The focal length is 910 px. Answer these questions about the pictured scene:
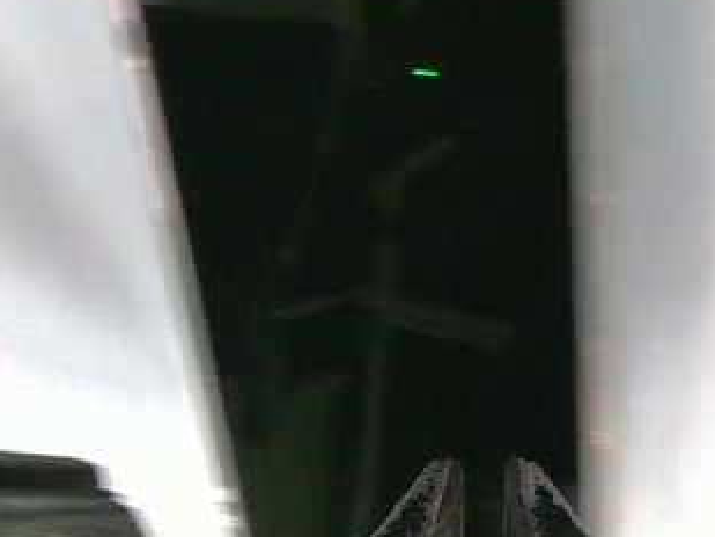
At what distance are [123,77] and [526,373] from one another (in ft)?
0.287

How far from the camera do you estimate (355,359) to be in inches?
6.27

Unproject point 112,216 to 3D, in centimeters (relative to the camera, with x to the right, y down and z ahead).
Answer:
(-4.6, -1.0, 18.3)

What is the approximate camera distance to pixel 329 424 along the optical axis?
16.7 cm

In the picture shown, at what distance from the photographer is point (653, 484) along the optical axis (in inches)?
6.05

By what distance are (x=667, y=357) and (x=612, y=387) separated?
11 millimetres

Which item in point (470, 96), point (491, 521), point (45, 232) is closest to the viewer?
point (470, 96)

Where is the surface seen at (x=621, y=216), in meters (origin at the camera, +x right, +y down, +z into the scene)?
(0.041, -0.009, 0.143)

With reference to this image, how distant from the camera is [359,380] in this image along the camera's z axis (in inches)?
6.31

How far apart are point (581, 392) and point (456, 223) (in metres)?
0.035

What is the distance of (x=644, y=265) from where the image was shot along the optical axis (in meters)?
0.143

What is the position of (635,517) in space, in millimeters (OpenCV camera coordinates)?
(49, 44, 157)

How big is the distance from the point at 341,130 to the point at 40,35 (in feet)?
0.211

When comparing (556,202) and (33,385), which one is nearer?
(556,202)

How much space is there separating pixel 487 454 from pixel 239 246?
5.6cm

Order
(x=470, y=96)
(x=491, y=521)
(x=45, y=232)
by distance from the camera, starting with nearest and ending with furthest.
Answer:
(x=470, y=96) → (x=491, y=521) → (x=45, y=232)

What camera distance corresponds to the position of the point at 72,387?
0.660 ft

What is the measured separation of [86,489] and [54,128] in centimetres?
6.7

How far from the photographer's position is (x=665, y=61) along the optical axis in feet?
0.439

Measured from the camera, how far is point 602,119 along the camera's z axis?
0.458 ft

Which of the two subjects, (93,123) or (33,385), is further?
(33,385)

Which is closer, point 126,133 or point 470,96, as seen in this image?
point 470,96

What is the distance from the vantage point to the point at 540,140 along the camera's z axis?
0.448 feet
